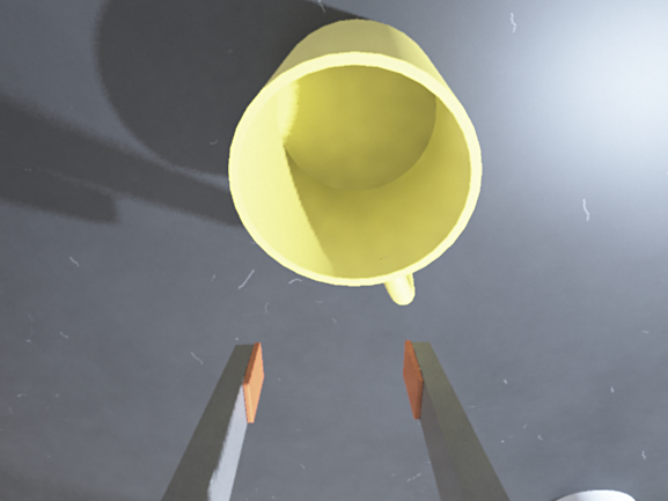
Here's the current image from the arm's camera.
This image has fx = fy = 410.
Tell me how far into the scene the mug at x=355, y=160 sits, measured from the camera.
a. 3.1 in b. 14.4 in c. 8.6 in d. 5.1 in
c
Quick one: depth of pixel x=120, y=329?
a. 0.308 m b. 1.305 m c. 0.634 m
a
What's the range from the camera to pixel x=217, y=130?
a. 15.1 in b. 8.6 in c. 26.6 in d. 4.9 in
b
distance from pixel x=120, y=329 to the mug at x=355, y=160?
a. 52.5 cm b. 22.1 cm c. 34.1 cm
b
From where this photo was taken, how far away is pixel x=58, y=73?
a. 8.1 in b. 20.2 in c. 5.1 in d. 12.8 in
a
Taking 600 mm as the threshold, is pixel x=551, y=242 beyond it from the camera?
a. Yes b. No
b
